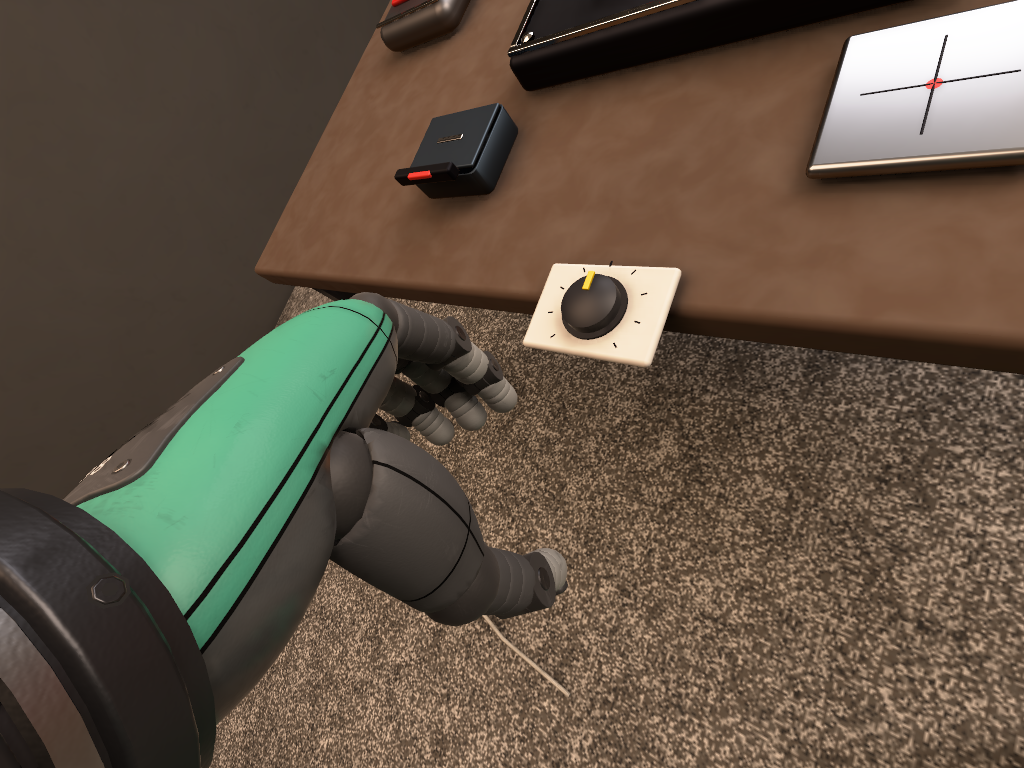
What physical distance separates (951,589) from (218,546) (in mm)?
1093

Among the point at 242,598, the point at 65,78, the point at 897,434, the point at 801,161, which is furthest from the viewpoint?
the point at 65,78

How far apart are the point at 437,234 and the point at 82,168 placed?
6.378 feet

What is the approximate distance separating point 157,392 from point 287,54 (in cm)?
162.5

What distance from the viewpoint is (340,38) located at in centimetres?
236.8

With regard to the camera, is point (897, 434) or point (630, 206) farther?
point (897, 434)

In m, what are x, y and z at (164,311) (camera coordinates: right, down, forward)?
(-1.460, -0.305, 2.022)

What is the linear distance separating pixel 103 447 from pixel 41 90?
4.249 ft

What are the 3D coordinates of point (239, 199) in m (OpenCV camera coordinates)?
(-1.223, -0.828, 2.159)

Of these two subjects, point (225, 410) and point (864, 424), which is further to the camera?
point (864, 424)

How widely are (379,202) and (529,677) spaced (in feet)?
3.450

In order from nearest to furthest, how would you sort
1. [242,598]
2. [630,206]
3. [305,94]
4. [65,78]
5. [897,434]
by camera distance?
1. [242,598]
2. [630,206]
3. [897,434]
4. [65,78]
5. [305,94]

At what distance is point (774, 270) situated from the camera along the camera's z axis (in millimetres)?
366

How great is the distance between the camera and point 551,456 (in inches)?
50.41

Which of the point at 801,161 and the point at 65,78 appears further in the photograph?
the point at 65,78

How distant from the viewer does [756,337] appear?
388 millimetres

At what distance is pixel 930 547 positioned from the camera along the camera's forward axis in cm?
81.9

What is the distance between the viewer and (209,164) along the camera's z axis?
80.61 inches

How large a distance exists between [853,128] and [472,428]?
0.364 meters

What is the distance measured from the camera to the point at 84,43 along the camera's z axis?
169.5 centimetres

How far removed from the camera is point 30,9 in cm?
158.5

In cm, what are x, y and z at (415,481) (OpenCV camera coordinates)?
(-2.0, 2.0, 10.0)

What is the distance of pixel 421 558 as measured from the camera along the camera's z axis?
102mm
